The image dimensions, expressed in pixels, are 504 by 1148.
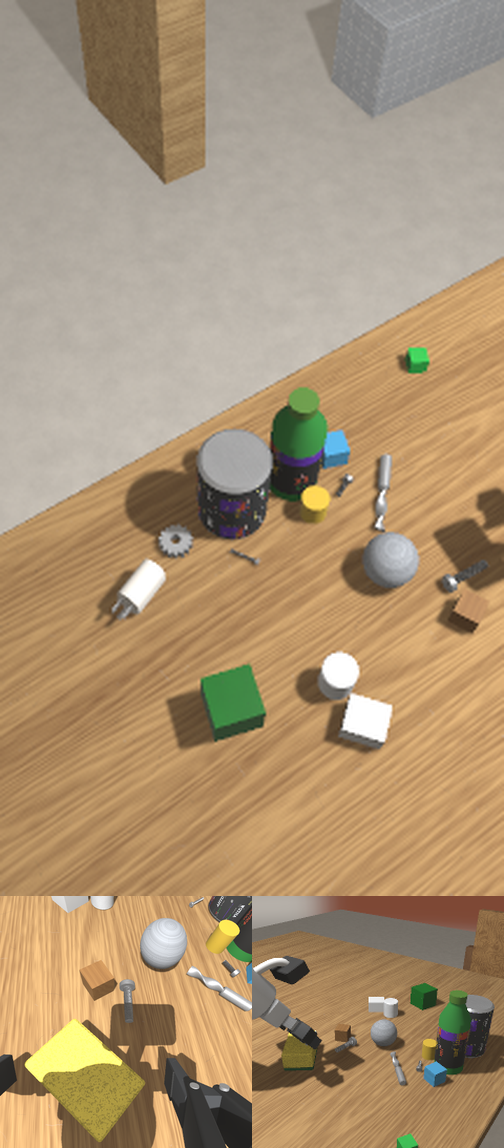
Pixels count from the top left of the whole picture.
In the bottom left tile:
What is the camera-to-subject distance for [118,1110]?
12.7cm

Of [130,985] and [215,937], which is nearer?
[130,985]

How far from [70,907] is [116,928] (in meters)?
0.07

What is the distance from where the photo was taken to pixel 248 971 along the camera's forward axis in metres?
0.23

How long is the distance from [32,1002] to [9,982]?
39mm

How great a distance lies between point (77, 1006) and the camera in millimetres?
194

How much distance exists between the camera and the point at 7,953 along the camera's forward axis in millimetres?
209

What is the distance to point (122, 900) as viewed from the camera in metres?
0.26

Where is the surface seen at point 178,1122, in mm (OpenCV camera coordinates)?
(53, 101, 163)

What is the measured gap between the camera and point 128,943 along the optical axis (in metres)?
0.23

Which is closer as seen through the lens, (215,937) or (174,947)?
(174,947)

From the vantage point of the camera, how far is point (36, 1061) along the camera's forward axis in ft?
0.44

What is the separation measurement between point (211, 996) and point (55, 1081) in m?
0.21

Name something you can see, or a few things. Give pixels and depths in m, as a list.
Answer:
- bolt [127, 998]: 0.189 m
- cube [97, 980]: 0.177 m
- sponge [85, 1078]: 0.132 m
- ball [163, 943]: 0.177 m
- cylinder [222, 936]: 0.220 m

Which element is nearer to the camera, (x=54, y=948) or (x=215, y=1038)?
(x=215, y=1038)

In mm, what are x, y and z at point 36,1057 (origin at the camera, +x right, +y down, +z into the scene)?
(-73, 29, 134)

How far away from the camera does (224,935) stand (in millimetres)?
217

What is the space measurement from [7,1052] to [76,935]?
0.17m
